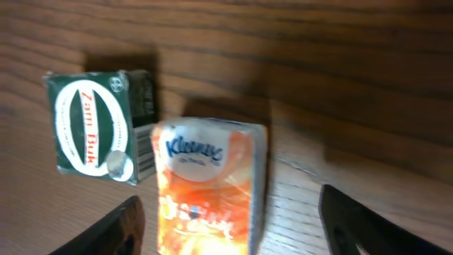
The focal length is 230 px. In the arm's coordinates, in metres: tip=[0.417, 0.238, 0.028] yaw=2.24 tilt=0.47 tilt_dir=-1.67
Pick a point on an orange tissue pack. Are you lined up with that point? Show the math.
Orange tissue pack: pixel (211, 185)
Where the gripper would land: (229, 204)
Offset right in the picture ≈ -0.007 m
Offset up in the picture ≈ 0.008 m
Picture right, in the arm's axes = (cos(yaw), sin(yaw)) = (cos(2.24), sin(2.24)) = (-0.620, 0.784)
Picture up, in the arm's axes = (-sin(yaw), cos(yaw)) = (-0.784, -0.620)
Move = offset right * picture right + offset up * picture up = -0.007 * (-0.620, 0.784) + 0.008 * (-0.784, -0.620) = (-0.002, -0.010) m
New position = tip + move = (0.417, 0.238) + (-0.002, -0.010) = (0.415, 0.228) m
Distance to move = sqrt((-0.002)^2 + (-0.010)^2) = 0.010 m
Lined up (within 0.02 m)? 0.010 < 0.02, so yes
